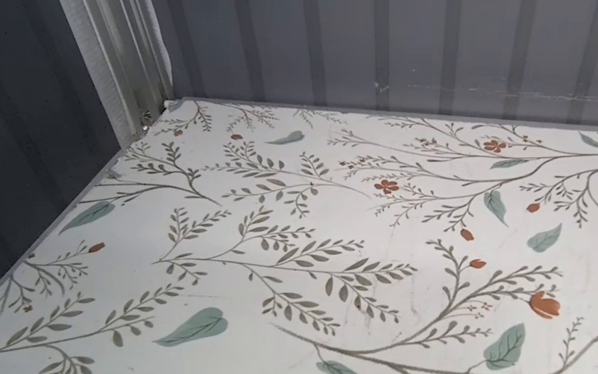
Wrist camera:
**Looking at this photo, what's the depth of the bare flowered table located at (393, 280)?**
Estimated at 242 millimetres.

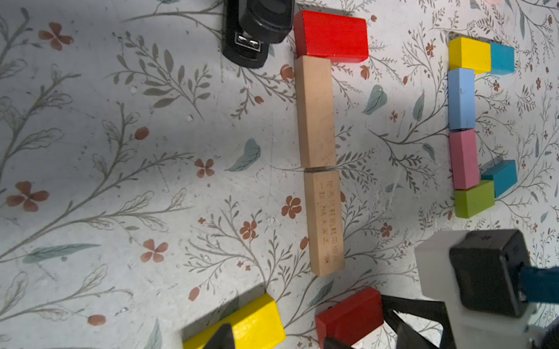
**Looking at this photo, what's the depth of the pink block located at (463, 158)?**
Estimated at 281 millimetres.

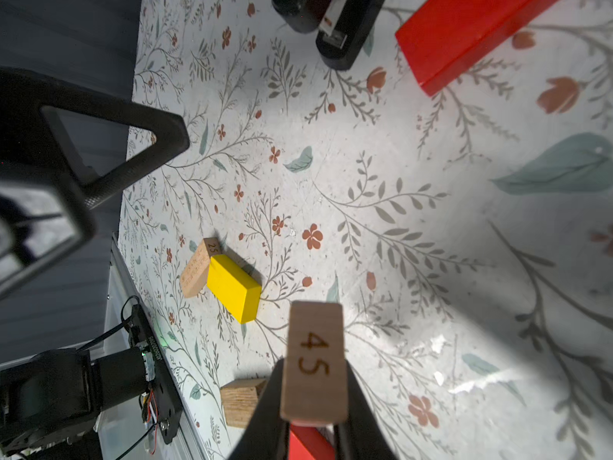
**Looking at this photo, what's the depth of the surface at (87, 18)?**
Estimated at 403 millimetres.

